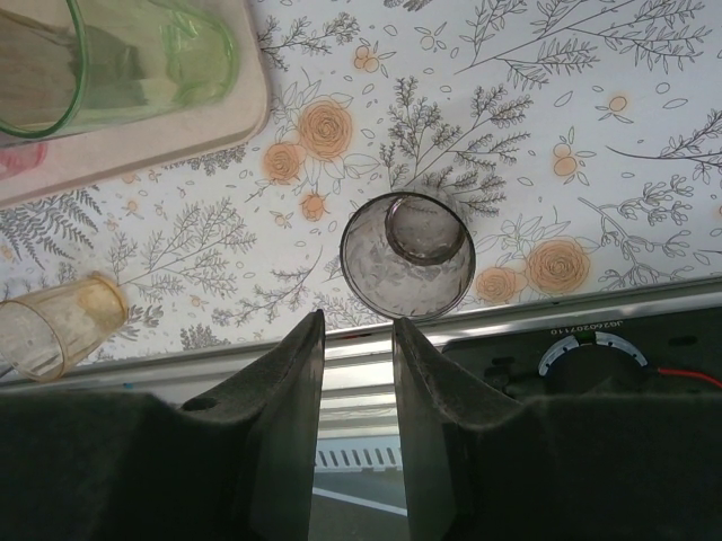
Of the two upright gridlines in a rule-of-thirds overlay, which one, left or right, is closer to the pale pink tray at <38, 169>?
Left.
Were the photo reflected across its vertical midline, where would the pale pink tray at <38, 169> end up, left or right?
Right.
